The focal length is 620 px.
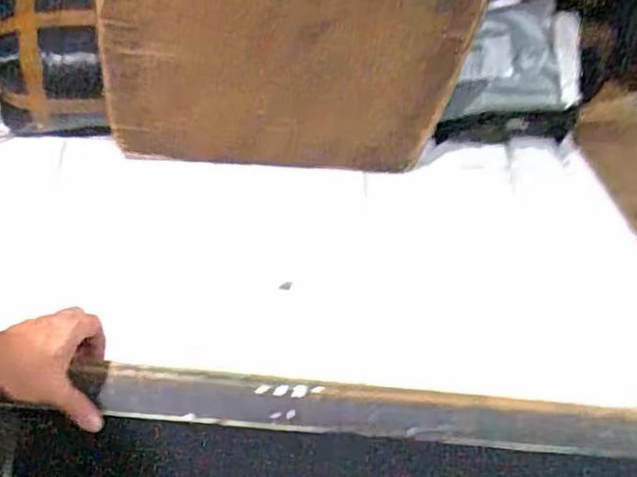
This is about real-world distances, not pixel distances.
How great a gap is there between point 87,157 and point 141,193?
178 mm

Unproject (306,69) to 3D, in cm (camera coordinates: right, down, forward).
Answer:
(-4.1, -38.5, 151.1)

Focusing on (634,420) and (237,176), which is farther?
(237,176)

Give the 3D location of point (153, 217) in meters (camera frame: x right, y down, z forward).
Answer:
(-0.488, -0.059, 1.765)

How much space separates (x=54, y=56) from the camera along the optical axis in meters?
1.49

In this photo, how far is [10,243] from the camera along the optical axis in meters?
1.70

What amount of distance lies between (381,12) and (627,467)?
104.7 centimetres

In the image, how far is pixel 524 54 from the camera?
170.8 centimetres

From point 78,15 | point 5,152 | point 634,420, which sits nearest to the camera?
point 634,420

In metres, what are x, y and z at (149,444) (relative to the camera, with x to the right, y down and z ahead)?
(-0.154, 0.187, 0.527)

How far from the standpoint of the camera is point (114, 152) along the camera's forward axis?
1647mm

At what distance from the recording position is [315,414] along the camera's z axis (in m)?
0.57

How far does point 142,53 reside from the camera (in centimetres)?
142.7

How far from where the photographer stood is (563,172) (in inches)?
72.32

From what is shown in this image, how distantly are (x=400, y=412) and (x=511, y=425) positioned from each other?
4.18 inches

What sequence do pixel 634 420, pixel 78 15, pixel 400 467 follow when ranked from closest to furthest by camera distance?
pixel 400 467
pixel 634 420
pixel 78 15

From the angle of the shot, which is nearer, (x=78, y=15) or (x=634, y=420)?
(x=634, y=420)

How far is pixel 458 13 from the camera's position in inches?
55.09

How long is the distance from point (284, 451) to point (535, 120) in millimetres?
1488

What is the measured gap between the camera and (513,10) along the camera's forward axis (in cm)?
181.5

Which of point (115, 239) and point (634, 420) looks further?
point (115, 239)

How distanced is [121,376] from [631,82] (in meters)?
1.61

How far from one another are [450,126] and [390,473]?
1.37 metres
